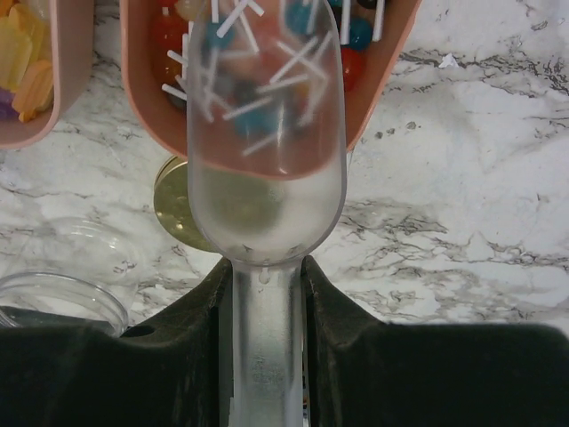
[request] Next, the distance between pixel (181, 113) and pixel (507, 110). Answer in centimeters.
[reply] Roughly 18.0 centimeters
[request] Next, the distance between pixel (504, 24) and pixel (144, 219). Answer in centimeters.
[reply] Roughly 23.9 centimeters
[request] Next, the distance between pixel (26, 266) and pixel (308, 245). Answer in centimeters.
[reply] Roughly 25.7 centimeters
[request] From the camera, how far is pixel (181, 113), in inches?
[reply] Roughly 6.7 inches
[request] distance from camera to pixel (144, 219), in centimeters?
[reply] Roughly 24.4 centimeters
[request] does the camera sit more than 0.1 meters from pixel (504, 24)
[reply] Yes
